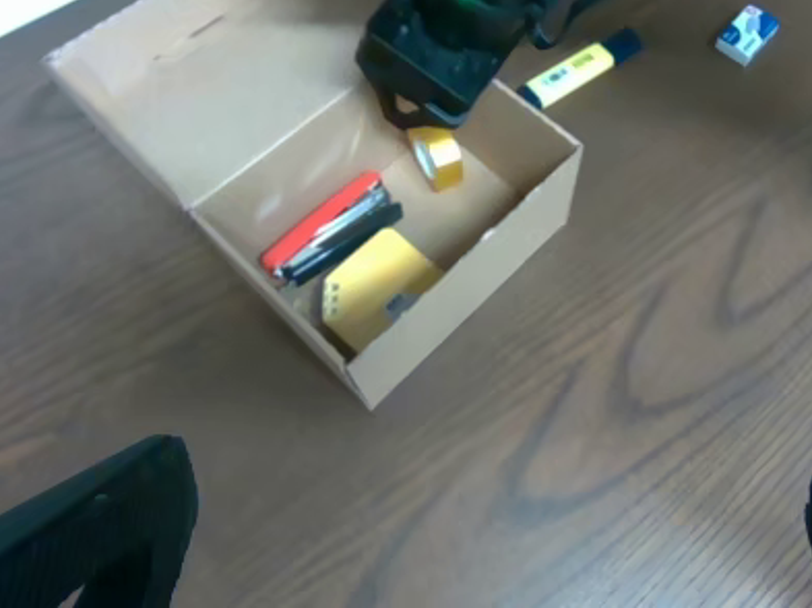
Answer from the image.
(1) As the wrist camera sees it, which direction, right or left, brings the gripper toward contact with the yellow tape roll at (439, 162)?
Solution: left
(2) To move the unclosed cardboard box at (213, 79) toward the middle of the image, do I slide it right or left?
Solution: right
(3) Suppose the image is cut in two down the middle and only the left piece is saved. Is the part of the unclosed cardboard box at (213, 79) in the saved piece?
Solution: yes
